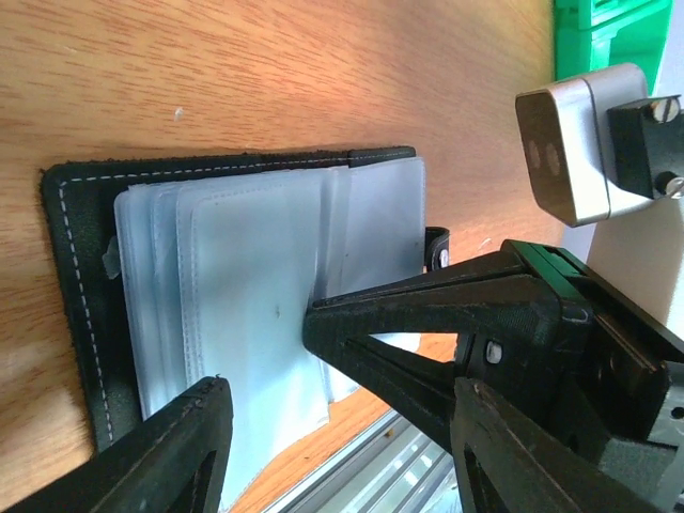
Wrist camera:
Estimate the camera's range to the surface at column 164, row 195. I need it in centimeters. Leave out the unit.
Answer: 9
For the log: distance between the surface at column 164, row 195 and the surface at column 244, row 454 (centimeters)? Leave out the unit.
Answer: 8
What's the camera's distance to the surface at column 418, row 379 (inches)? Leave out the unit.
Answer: 6
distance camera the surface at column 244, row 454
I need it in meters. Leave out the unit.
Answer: 0.13
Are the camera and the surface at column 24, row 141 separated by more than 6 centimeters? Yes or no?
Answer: yes
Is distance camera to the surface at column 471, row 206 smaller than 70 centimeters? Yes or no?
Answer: yes
